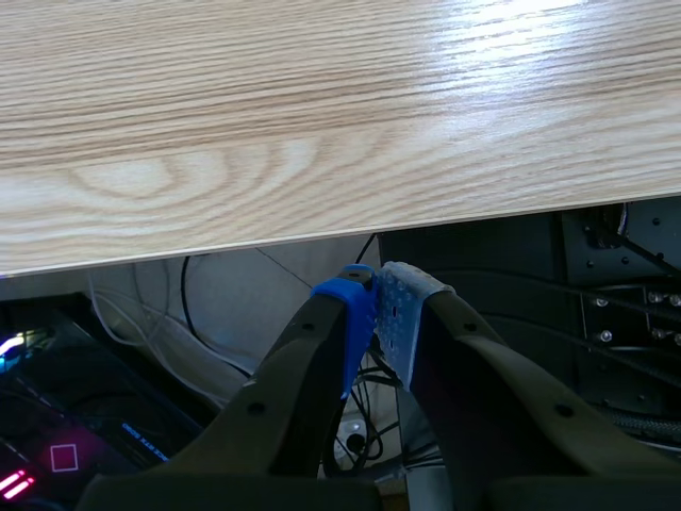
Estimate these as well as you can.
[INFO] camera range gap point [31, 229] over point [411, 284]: 4.1 cm
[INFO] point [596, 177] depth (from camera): 14.2 cm
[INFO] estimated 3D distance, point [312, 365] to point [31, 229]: 13.2 cm
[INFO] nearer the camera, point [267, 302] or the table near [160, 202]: the table near [160, 202]
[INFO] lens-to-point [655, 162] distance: 14.1 cm
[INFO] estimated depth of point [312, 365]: 7.9 cm
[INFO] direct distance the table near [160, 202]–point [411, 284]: 9.5 cm
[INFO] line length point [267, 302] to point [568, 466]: 85.4 cm
